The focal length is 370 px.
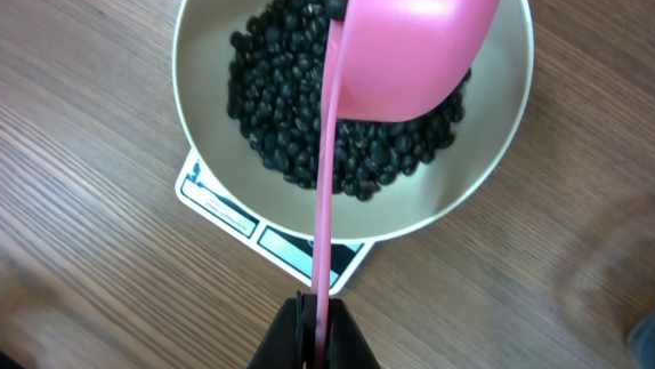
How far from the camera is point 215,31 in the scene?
20.0 centimetres

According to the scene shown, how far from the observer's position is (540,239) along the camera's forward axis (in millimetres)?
272

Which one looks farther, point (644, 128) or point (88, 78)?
point (88, 78)

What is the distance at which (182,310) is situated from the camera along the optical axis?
0.325m

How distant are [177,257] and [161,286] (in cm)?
3.3

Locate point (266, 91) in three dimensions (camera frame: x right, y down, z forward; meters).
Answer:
(-0.036, -0.055, 0.219)

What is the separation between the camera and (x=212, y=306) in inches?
12.59

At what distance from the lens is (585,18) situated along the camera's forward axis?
244 mm

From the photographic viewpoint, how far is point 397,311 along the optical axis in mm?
297

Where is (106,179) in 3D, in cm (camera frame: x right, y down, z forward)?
(-19.1, -0.4, 31.3)

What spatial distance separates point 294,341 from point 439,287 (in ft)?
0.800

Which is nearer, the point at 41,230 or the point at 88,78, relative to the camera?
the point at 88,78

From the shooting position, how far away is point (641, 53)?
243 millimetres

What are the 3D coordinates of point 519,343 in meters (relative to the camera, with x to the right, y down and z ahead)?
(0.147, 0.122, 0.288)

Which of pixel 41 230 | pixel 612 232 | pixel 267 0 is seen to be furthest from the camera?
pixel 41 230

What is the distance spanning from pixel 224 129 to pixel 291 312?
5.90 inches

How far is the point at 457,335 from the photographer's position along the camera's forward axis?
0.294 m

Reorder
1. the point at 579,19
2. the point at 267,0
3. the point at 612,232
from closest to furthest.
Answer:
the point at 267,0, the point at 579,19, the point at 612,232

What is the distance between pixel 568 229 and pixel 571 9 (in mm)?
149

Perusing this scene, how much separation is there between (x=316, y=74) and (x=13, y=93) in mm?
284

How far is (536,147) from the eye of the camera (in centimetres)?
26.2

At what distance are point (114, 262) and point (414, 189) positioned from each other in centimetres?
27.5

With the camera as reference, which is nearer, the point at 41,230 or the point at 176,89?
the point at 176,89
